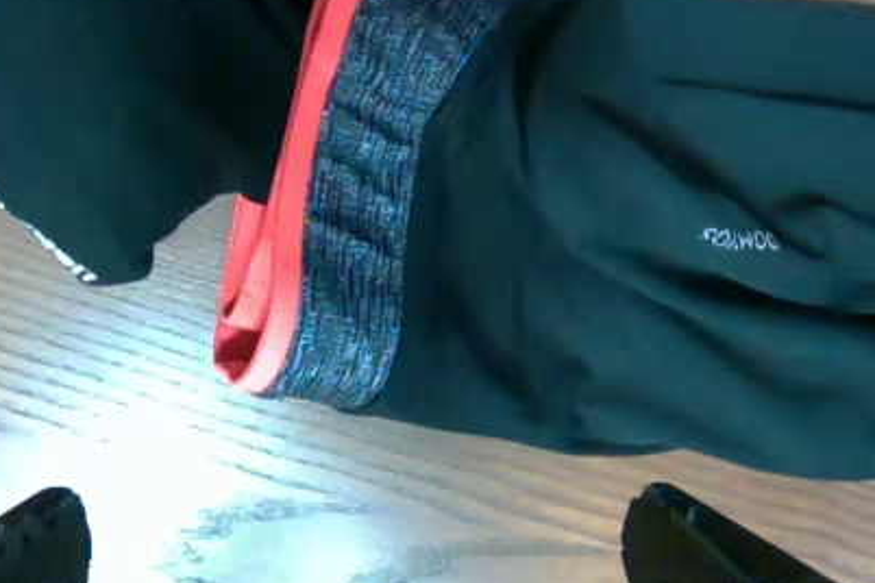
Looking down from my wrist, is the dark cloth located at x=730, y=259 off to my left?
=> no
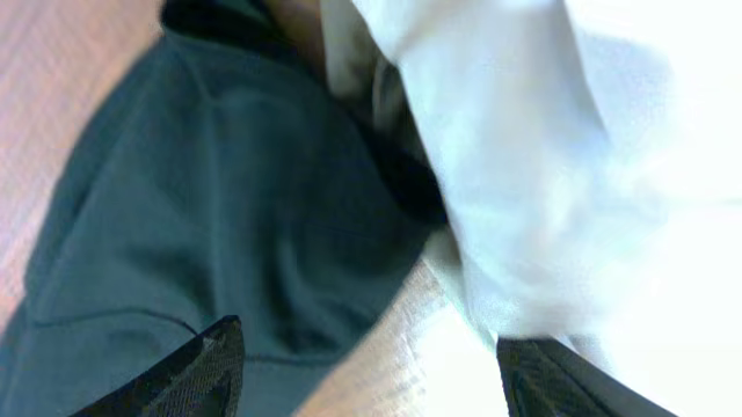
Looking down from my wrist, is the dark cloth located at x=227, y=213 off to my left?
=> yes
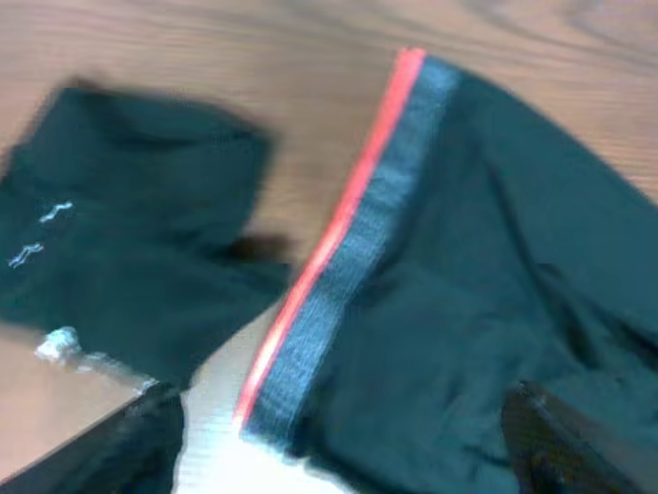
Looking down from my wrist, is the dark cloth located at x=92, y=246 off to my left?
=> yes
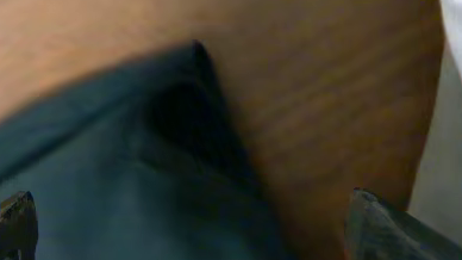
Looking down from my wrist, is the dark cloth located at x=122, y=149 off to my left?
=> yes
